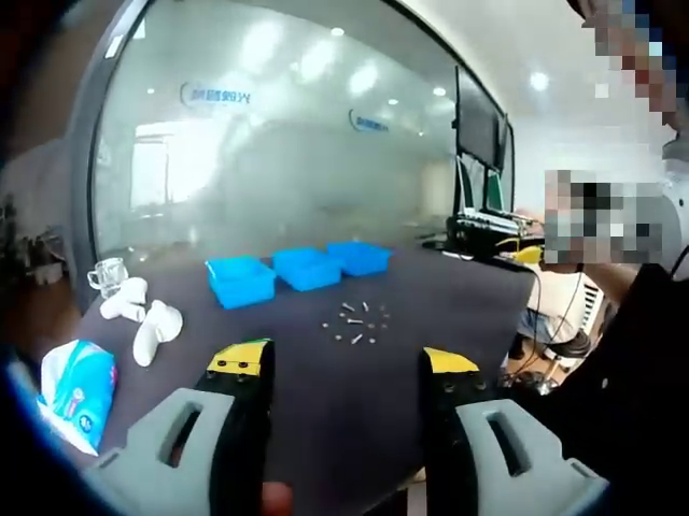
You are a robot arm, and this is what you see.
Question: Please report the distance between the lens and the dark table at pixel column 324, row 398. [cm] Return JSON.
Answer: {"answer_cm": 20.6}

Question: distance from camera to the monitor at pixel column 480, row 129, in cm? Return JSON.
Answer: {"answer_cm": 81.9}

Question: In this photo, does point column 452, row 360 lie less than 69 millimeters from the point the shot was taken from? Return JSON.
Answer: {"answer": false}

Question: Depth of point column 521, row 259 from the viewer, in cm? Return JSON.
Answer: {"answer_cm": 31.0}

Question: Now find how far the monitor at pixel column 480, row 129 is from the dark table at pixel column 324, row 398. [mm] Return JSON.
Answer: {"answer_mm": 1126}

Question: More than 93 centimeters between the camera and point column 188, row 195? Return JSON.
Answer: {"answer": false}

